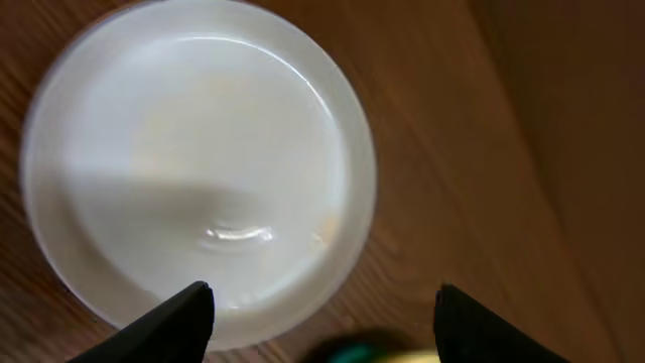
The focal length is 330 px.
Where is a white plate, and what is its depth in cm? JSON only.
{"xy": [202, 160], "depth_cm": 18.9}
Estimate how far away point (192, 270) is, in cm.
18.3
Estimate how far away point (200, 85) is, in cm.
18.8
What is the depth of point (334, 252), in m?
0.223
